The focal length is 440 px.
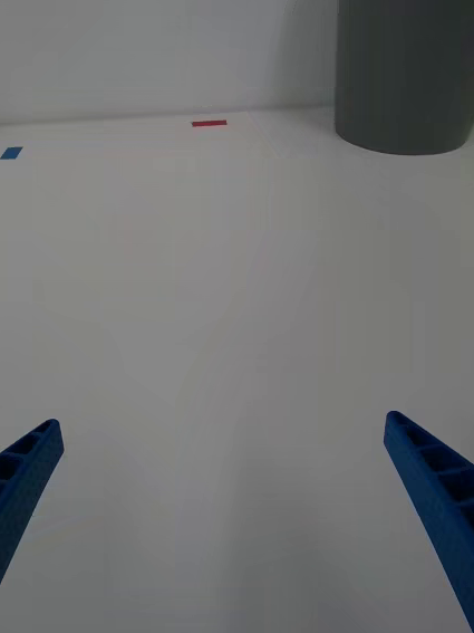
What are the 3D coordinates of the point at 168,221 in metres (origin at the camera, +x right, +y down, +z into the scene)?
(-0.061, -0.085, 0.389)

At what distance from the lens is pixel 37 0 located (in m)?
0.499

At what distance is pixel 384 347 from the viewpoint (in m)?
0.271

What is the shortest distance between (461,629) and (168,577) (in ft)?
0.363

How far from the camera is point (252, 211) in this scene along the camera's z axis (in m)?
0.399

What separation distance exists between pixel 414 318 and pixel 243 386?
12.6 cm

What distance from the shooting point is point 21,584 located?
17.5cm

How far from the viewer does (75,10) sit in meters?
0.508

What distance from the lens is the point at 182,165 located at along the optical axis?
18.77 inches

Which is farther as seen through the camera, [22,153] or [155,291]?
[22,153]

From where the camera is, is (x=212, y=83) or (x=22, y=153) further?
(x=212, y=83)

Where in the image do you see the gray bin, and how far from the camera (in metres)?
(414, 44), 0.409 metres

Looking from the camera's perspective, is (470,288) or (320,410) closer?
(320,410)

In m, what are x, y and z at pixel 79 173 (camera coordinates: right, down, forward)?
(-0.170, -0.154, 0.464)

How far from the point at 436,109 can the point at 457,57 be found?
50 mm

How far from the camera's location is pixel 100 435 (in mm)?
224

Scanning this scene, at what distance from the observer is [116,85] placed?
56.8 cm

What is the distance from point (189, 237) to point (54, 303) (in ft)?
0.403
